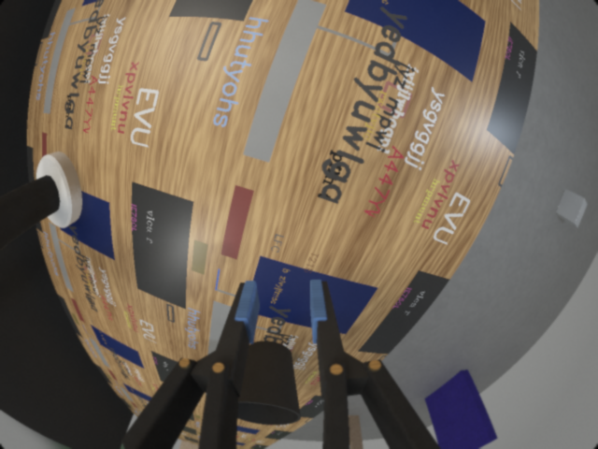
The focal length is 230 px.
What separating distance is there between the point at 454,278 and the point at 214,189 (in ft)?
5.385

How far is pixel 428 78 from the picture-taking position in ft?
0.431

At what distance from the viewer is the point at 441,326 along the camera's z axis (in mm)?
1511

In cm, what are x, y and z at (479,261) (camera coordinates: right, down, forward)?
(125.5, 25.6, 124.2)

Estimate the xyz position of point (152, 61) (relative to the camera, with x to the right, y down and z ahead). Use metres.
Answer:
(-0.118, -0.132, 0.126)

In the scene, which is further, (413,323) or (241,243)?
(413,323)

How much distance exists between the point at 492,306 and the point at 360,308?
216.7cm

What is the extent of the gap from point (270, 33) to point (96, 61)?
0.173 m

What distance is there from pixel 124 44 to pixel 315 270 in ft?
0.900

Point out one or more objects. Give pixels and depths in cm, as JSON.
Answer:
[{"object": "cup", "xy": [269, 386], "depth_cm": 18.5}]

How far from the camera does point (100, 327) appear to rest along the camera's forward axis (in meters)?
0.277

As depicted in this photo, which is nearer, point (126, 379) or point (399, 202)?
point (399, 202)

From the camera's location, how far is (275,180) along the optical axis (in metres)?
0.170

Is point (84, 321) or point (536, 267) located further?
point (536, 267)

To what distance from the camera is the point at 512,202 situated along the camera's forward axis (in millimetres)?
1055

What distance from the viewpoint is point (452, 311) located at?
1.435 metres

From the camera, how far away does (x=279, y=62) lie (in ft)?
0.436

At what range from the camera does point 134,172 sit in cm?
16.6
